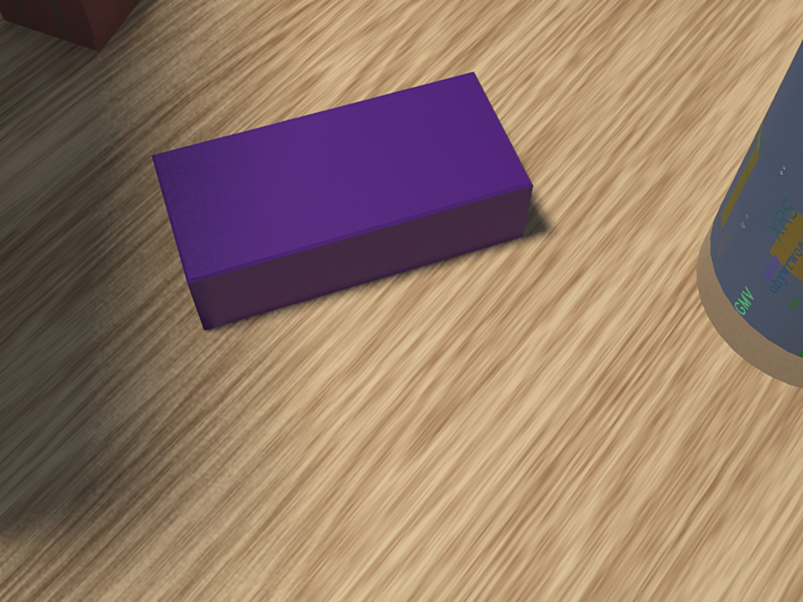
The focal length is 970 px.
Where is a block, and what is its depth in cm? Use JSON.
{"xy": [341, 197], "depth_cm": 26.8}
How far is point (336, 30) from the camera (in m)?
0.338
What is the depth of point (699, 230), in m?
0.297
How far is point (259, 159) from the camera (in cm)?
27.5
